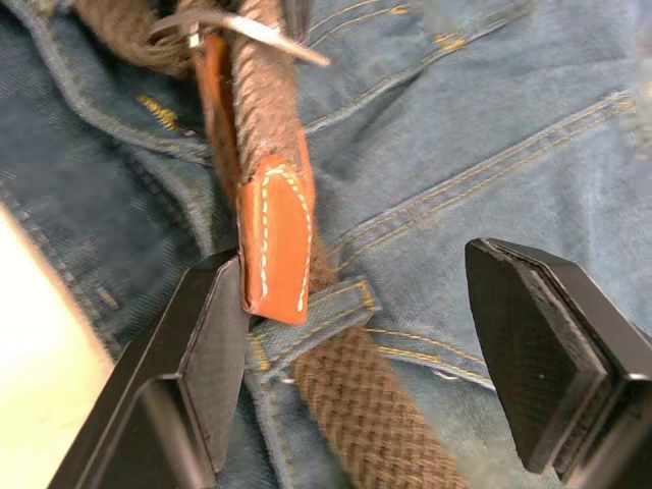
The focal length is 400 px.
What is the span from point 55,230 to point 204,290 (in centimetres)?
7.2

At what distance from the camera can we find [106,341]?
0.11 meters

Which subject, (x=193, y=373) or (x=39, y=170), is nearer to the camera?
(x=193, y=373)

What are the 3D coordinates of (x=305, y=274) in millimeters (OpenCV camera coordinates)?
(-6, 9, 100)

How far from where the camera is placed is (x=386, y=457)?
0.09m

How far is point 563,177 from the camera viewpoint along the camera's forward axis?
191 millimetres

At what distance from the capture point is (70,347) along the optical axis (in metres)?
0.11

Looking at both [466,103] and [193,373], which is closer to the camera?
[193,373]

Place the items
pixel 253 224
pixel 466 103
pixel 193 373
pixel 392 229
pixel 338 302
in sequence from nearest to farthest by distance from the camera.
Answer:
pixel 193 373 < pixel 253 224 < pixel 338 302 < pixel 392 229 < pixel 466 103

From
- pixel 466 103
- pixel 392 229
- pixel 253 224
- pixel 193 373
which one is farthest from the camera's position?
pixel 466 103

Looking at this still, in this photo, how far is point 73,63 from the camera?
120mm

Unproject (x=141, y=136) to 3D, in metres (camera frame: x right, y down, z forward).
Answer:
(-0.056, -0.031, 0.118)

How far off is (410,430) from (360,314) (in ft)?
0.11

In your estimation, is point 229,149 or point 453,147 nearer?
point 229,149

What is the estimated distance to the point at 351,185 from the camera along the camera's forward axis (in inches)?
5.90

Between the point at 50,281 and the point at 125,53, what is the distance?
7.0 centimetres

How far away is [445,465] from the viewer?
0.316ft

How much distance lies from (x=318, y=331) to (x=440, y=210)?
80 millimetres

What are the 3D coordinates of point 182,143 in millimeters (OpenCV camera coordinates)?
(-43, -28, 117)

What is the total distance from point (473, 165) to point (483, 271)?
0.09 m

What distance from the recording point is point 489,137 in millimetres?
180

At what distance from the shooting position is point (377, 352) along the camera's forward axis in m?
0.11

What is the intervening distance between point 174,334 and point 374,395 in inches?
2.23
